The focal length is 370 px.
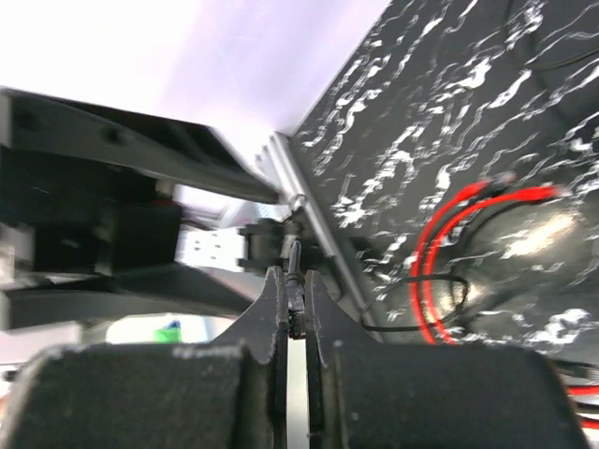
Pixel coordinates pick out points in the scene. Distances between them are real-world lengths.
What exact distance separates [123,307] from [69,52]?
21.76 inches

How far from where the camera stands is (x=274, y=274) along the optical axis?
0.446 feet

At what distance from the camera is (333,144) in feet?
2.17

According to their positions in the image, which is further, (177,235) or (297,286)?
(177,235)

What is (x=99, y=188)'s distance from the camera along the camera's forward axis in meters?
0.19

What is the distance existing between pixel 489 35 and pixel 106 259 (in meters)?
0.51

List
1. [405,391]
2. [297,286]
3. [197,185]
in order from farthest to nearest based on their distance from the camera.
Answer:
[197,185] > [297,286] > [405,391]

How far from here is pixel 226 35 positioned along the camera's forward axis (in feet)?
2.01

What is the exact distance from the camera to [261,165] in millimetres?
830

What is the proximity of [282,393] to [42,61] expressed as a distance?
2.298 ft

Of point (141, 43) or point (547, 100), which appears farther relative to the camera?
point (141, 43)

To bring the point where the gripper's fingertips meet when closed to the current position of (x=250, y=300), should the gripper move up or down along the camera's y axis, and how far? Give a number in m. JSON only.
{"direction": "down", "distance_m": 0.022}

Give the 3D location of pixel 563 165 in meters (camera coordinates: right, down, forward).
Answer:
(0.276, -0.067, 0.383)

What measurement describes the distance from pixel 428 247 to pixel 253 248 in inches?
9.77

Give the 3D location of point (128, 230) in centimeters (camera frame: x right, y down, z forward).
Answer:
(-10.0, 0.1, 20.9)

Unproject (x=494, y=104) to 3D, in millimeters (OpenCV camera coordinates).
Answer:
(237, -154, 449)

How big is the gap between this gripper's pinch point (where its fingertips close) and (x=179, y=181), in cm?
7.5

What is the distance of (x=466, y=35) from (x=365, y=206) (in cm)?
27.4

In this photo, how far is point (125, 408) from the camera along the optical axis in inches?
1.20

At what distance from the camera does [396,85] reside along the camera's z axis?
571mm

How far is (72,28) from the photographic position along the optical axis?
535mm

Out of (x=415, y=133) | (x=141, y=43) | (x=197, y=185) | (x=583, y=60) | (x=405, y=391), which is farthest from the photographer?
(x=141, y=43)

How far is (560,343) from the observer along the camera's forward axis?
1.194 ft

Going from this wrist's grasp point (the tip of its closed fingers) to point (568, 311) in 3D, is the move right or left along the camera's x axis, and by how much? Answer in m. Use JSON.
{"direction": "right", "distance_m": 0.267}

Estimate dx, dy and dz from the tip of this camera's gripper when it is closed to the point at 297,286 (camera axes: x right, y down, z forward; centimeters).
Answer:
(0.0, 0.0, -3.0)

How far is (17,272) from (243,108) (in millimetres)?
617

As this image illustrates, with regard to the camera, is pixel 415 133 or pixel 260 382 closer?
pixel 260 382
